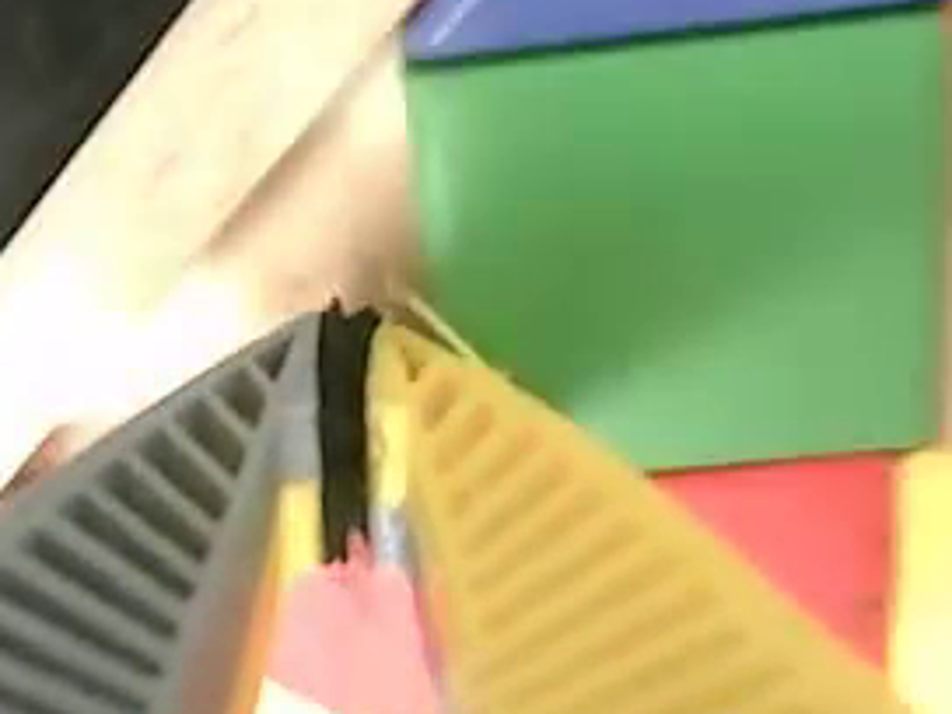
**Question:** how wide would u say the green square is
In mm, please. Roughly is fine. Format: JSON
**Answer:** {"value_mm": 36}

